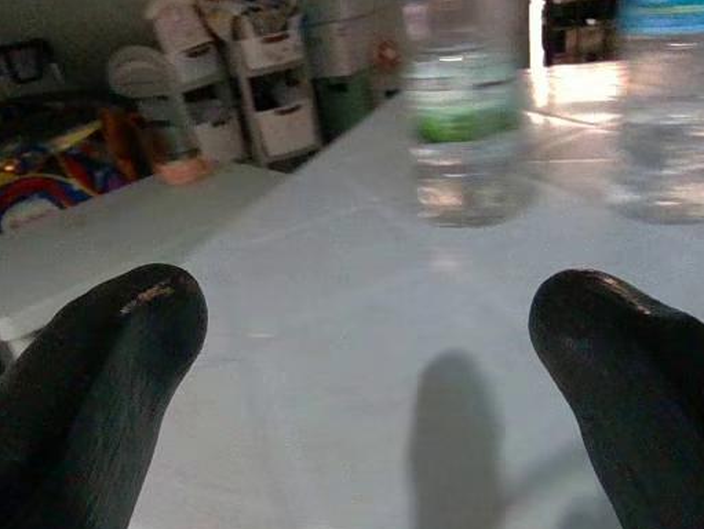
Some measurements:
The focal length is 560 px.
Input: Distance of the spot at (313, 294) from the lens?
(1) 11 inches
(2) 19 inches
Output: 1
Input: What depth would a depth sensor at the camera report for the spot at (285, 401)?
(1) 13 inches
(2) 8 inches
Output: 2
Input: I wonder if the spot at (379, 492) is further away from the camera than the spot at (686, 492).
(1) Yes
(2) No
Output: 1
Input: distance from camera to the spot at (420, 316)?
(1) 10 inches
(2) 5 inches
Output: 1
